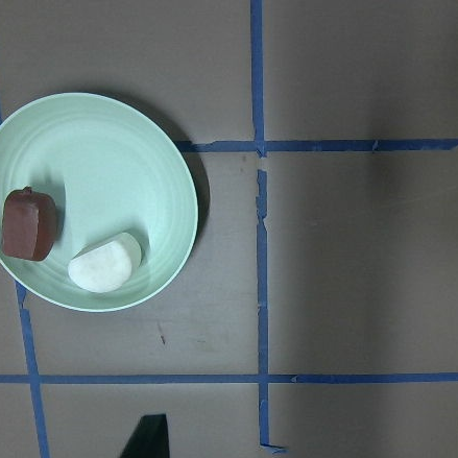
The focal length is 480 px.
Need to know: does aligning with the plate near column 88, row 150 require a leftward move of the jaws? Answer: yes
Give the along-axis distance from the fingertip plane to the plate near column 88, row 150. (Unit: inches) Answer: 11.6 inches from the fingertips.
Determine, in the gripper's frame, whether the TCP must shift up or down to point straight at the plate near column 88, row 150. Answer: The gripper should go up.
